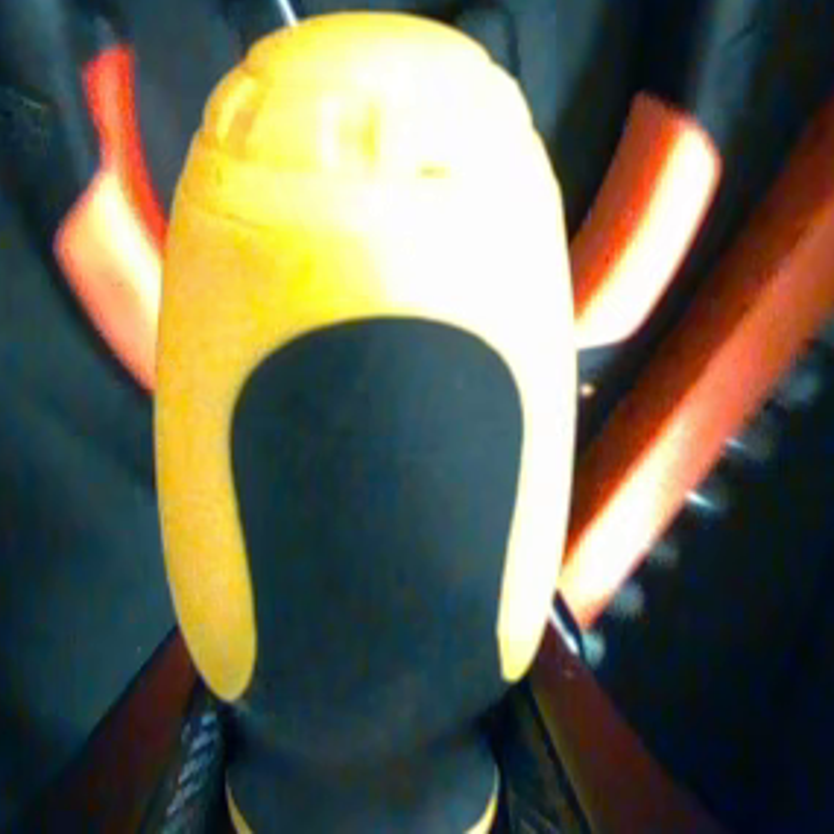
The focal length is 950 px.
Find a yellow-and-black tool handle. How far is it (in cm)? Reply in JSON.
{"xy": [364, 376], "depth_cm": 5.6}
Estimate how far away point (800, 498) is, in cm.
17.3
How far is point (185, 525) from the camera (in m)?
0.065
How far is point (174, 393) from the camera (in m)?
0.063
